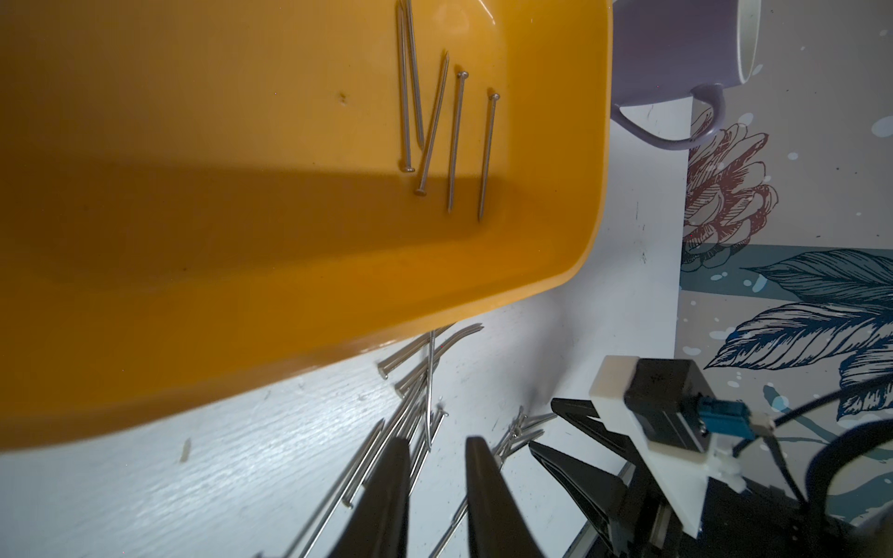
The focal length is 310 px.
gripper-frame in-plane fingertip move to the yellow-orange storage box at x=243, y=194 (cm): 7.4 left and 6.0 up
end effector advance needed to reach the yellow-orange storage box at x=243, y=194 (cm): 5.4
